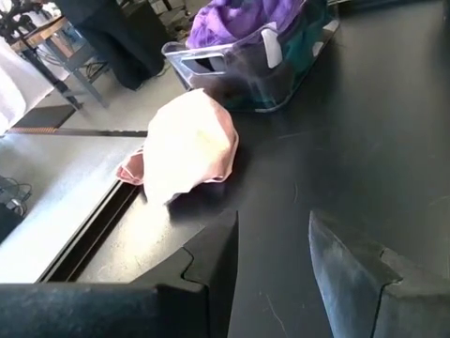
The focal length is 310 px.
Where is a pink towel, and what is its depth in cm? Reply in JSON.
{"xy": [186, 145], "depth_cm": 34.4}
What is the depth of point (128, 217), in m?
0.380
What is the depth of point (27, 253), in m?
2.068
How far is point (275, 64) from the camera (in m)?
0.355
